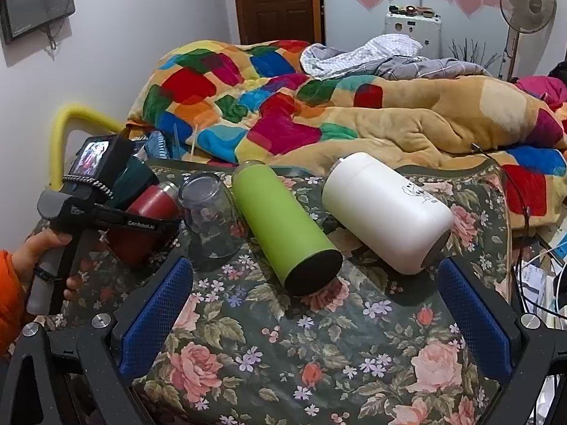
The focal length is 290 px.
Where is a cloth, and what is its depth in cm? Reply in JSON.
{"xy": [302, 361], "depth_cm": 23.3}
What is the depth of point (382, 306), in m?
0.270
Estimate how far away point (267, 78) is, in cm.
97.3
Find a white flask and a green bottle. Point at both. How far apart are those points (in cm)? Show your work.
White flask: pixel (388, 213), depth ≈ 26.9 cm
Green bottle: pixel (288, 223), depth ≈ 28.8 cm
Gap across the image ≈ 9.5 cm
Depth gap = 28.8 - 26.9 = 1.9 cm
Distance = √(gap across the image² + depth gap²) = √(9.5² + 1.9²) = 9.7 cm
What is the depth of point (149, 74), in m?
1.645
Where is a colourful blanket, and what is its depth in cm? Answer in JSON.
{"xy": [322, 110], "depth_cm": 75.2}
